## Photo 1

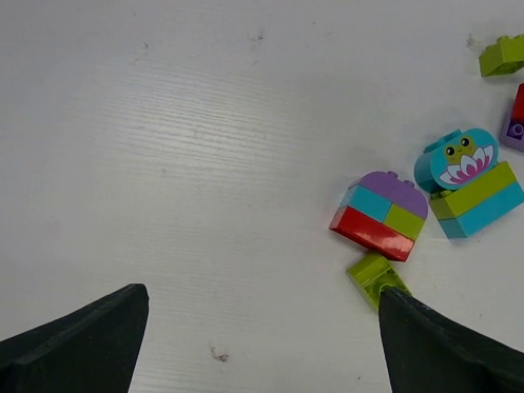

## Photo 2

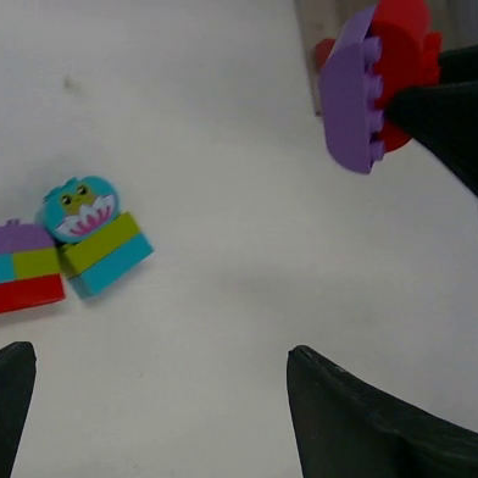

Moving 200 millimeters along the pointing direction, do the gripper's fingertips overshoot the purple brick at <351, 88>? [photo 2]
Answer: yep
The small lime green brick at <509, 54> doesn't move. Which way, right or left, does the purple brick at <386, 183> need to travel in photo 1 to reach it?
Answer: right
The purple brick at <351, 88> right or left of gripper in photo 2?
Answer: right
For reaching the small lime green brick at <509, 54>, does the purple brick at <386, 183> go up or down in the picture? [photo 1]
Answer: up
